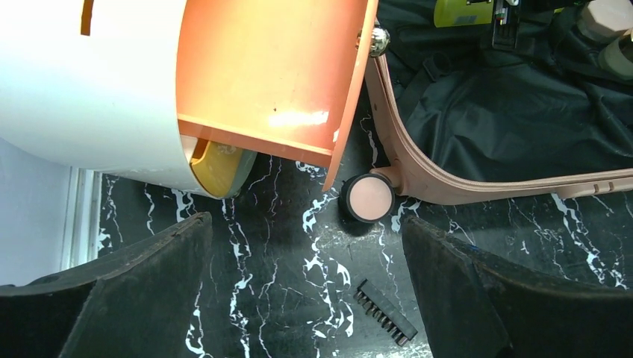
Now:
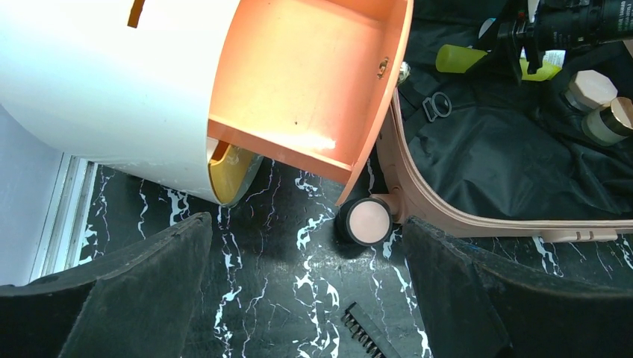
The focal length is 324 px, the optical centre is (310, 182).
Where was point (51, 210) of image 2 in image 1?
[66, 218]
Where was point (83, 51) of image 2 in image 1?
[45, 67]
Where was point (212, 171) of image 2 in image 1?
[195, 169]
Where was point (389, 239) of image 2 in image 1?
[396, 212]
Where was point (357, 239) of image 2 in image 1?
[360, 217]
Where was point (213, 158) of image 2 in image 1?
[194, 157]
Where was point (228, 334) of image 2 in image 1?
[244, 320]
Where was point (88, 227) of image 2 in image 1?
[101, 231]
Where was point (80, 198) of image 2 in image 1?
[92, 203]
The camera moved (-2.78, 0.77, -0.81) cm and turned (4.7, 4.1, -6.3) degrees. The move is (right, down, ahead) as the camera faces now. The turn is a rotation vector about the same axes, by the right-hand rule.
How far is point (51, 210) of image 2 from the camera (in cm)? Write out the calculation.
Match in image 1: (66, 218)
Lens distortion: small
With the camera's turn undone = (66, 218) rotated by (-4.7, -4.1, 6.3) degrees = (21, 218)
Disparity in x = 21 - 51 = -30 px
Pixels from centre = 21 - 310 = -289 px
Depth = (focal length * move right - pixels from centre * move ahead) / disparity = (324 * (-2.78) - (-289) * (-0.81)) / (-30) = (-900.72 - 234.09) / (-30) = -1134.81 / (-30) = 37.8 cm
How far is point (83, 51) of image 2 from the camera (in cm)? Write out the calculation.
Match in image 1: (45, 67)
Lens distortion: small
With the camera's turn undone = (45, 67) rotated by (-4.7, -4.1, 6.3) degrees = (26, 60)
Disparity in x = 26 - 83 = -57 px
Pixels from centre = 26 - 310 = -284 px
Depth = (focal length * move right - pixels from centre * move ahead) / disparity = (324 * (-2.78) - (-284) * (-0.81)) / (-57) = (-900.72 - 230.04) / (-57) = -1130.76 / (-57) = 19.8 cm
